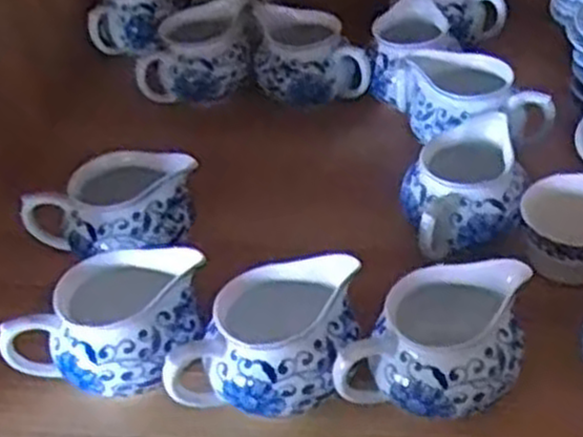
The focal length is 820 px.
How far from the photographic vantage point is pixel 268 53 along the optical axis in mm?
642

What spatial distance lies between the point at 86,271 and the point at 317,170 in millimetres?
228

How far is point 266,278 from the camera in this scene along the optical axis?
434 mm

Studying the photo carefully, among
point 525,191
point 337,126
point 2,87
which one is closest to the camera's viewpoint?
point 525,191

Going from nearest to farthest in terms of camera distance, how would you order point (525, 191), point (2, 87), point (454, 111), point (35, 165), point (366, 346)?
point (366, 346) → point (525, 191) → point (454, 111) → point (2, 87) → point (35, 165)

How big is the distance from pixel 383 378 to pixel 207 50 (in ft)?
1.138

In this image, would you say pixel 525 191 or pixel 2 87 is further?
pixel 2 87

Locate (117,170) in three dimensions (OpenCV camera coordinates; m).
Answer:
(-0.107, -0.029, 0.525)

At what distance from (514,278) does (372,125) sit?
240mm

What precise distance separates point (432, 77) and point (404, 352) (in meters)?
0.254

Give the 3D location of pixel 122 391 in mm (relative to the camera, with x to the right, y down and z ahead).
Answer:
(-87, 90, 435)

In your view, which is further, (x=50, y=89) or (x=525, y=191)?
(x=50, y=89)

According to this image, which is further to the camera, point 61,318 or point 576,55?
point 576,55

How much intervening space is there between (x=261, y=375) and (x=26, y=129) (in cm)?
42.1

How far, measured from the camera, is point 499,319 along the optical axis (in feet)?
1.294

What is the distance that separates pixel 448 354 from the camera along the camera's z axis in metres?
0.391

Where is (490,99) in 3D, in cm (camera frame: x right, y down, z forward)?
(13.6, -8.2, 54.9)

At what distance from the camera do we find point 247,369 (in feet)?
1.339

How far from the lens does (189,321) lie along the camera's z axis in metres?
0.445

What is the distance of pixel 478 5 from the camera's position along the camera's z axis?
2.197ft

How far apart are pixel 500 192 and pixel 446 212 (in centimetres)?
3.5

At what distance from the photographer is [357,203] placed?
2.008ft

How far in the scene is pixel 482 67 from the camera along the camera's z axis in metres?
0.572
